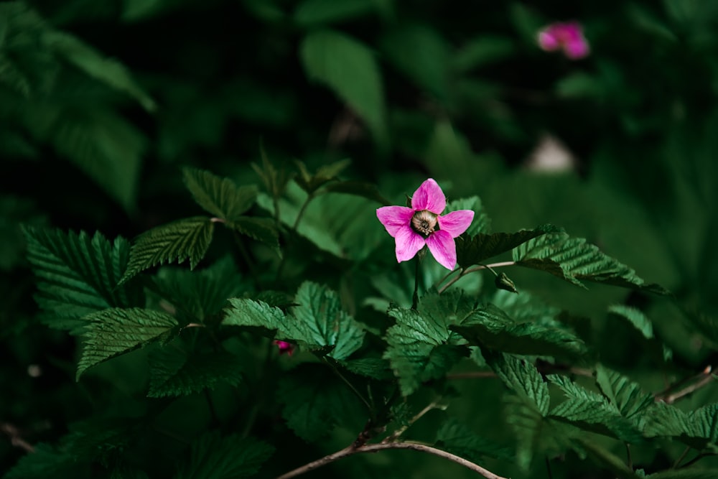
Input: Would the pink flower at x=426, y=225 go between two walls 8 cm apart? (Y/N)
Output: Y.
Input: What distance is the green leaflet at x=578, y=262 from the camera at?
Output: It's roughly 31.3 cm from the lens.
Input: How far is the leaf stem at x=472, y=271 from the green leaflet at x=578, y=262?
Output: Roughly 4.2 cm.
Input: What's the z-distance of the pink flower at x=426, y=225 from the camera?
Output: 32.0 cm, roughly.
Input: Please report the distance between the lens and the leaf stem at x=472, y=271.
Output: Maybe 33.3 cm.
